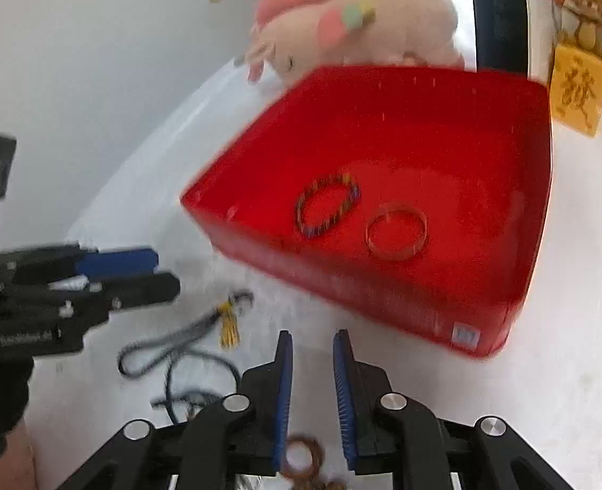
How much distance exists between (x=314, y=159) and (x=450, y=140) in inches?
5.52

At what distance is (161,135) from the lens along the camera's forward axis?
55.5 cm

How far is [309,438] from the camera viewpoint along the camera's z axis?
0.169 meters

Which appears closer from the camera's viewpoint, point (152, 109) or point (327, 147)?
point (327, 147)

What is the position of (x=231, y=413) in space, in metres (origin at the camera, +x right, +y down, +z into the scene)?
(-0.017, 0.040, 0.070)

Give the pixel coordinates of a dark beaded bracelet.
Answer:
(327, 205)

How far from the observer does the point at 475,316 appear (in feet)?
0.426

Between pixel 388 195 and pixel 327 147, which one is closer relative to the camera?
pixel 388 195

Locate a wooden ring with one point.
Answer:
(303, 458)

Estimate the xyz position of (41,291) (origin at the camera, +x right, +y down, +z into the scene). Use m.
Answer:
(-0.122, 0.020, 0.116)

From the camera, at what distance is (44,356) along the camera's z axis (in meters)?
0.102

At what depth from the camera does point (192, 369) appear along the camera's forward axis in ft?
0.745

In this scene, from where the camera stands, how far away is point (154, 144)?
0.537 meters

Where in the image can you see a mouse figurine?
(583, 69)

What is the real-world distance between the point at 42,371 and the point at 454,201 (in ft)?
1.594

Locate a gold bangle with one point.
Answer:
(396, 232)

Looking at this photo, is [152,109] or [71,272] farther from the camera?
[152,109]

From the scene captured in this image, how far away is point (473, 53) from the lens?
0.379 metres

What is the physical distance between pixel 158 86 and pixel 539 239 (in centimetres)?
138.1

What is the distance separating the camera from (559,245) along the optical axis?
18.3 centimetres

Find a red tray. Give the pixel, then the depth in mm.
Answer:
[364,298], 183 mm
